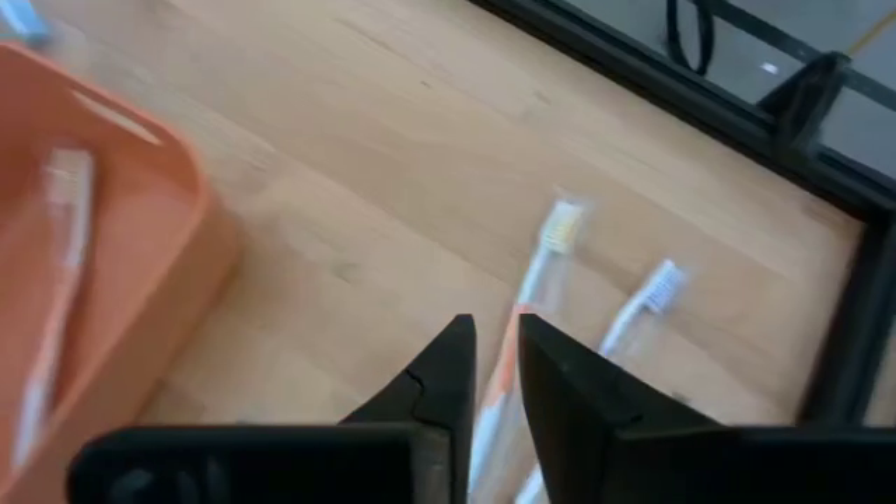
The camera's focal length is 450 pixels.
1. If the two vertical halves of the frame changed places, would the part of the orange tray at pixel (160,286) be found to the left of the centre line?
no
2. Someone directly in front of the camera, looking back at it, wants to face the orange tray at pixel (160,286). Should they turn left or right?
right
